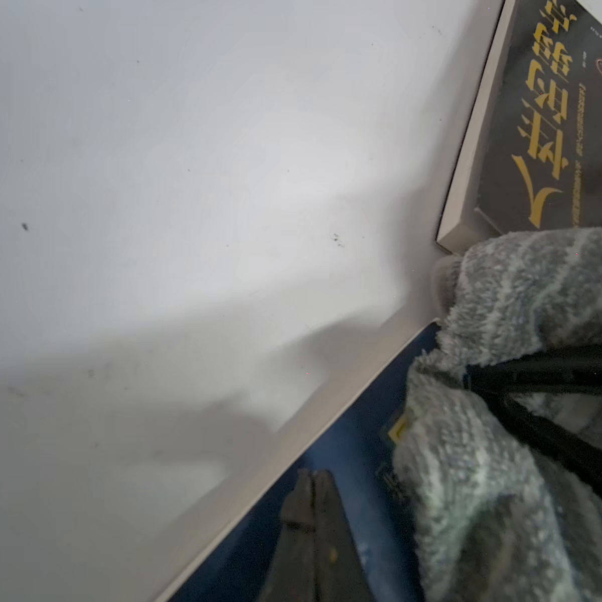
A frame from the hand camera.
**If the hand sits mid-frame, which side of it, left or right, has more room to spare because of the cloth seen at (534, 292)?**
Left

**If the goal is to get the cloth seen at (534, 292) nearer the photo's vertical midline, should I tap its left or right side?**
Right

